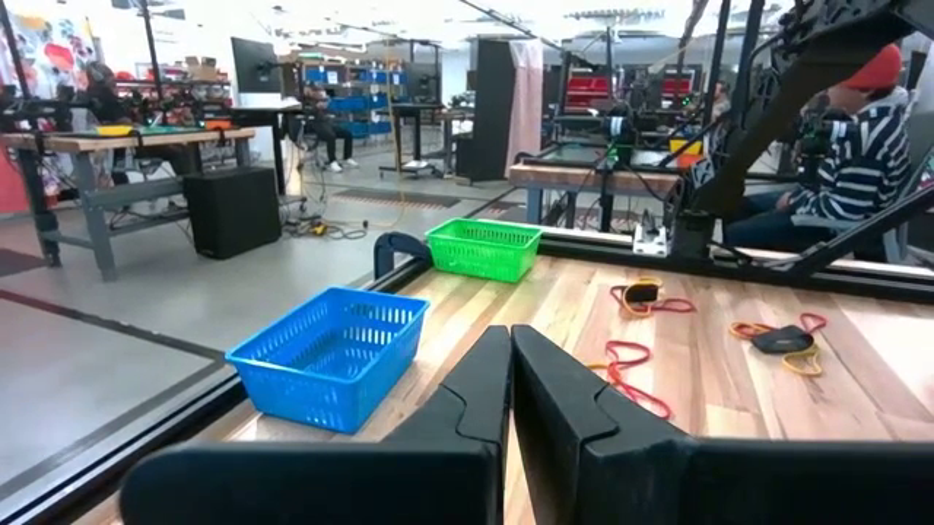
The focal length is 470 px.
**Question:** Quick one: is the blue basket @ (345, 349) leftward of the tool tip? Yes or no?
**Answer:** yes

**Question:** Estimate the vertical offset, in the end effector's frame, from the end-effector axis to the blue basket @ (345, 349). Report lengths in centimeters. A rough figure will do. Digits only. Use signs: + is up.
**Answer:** -18

